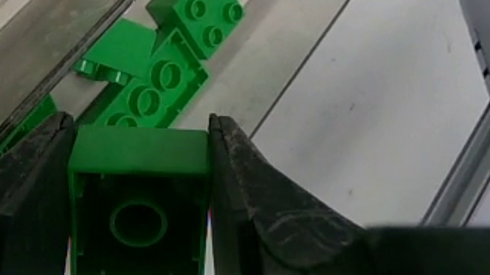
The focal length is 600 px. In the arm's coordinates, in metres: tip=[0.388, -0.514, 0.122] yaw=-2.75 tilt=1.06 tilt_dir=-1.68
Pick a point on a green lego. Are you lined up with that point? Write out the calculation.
Green lego: pixel (138, 220)
Spot straight below the gripper: (142, 128)
Offset right in the picture ≈ -0.011 m
Offset up in the picture ≈ -0.018 m
Picture right, in the arm's axes = (cos(yaw), sin(yaw)) = (cos(-2.75), sin(-2.75)) = (-0.924, -0.382)
Picture up, in the arm's axes = (-sin(yaw), cos(yaw)) = (0.382, -0.924)
Move = offset right × picture right + offset up × picture up = -0.011 × (-0.924, -0.382) + (-0.018) × (0.382, -0.924) = (0.003, 0.021) m
Goal = tip + move = (0.388, -0.514) + (0.003, 0.021) = (0.391, -0.493) m
Length of the move = √(0.003² + 0.021²) = 0.021 m
Lined up (within 0.02 m)? 0.021 ≥ 0.02, so no
